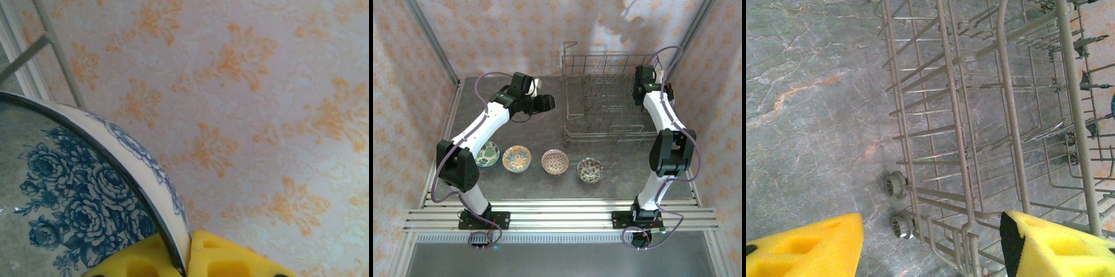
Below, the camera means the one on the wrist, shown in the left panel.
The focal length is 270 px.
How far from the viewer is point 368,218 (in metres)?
0.217

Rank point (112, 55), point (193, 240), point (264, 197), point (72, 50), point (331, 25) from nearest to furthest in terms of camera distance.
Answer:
point (193, 240), point (331, 25), point (264, 197), point (112, 55), point (72, 50)

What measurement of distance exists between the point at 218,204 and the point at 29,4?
13.27 inches

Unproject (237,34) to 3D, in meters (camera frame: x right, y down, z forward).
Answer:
(0.045, -0.087, 0.228)

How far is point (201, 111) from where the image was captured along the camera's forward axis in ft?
0.875

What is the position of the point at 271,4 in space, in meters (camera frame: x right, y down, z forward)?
(0.067, -0.104, 0.208)

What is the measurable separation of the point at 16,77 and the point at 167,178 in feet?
0.927

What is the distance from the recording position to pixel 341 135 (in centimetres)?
21.0

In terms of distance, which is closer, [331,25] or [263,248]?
[331,25]

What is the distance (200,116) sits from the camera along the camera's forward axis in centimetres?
26.9

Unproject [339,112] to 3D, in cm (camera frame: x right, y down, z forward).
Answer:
(12.0, -2.0, 20.6)

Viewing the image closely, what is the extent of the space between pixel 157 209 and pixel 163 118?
0.747 ft

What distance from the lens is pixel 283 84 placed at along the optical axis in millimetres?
221

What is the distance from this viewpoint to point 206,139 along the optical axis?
27.2 centimetres

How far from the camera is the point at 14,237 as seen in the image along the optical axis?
130mm

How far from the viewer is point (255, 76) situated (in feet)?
0.756

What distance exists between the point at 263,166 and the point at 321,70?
3.76 inches

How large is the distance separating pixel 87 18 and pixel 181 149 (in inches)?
7.10

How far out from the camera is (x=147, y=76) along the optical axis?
0.286 metres

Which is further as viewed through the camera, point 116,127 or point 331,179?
point 331,179

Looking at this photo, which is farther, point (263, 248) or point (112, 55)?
point (112, 55)

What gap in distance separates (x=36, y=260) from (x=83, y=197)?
0.039m

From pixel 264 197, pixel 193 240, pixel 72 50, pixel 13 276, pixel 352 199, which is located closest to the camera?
pixel 193 240
